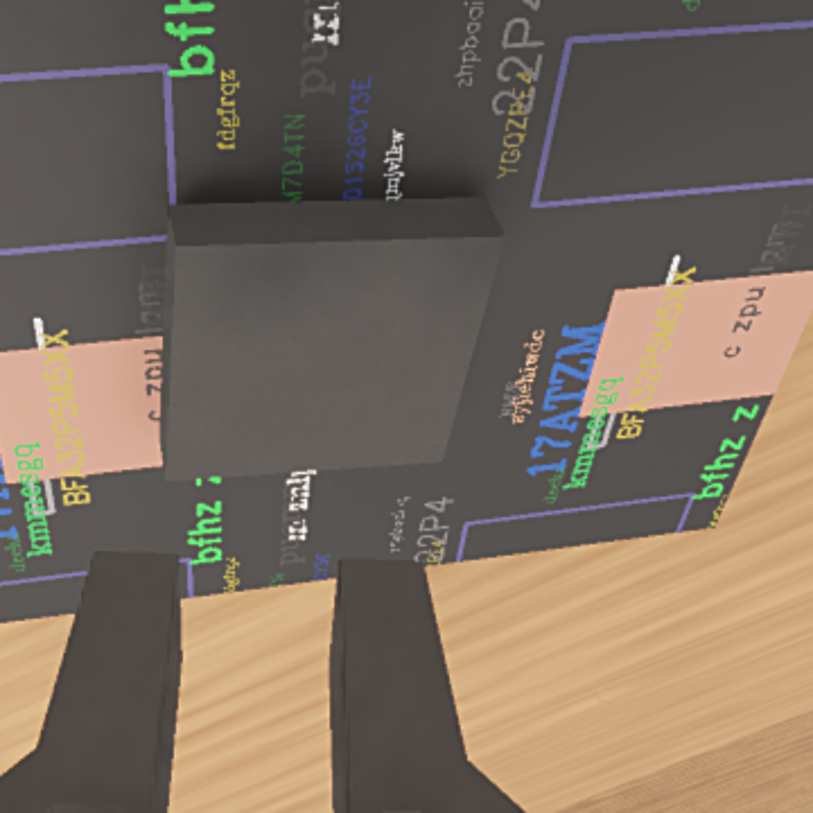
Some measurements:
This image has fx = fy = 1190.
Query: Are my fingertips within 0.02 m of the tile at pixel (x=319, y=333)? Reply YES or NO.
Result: NO
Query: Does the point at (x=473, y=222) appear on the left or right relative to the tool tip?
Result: right
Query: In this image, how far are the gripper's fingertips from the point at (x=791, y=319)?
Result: around 0.114 m
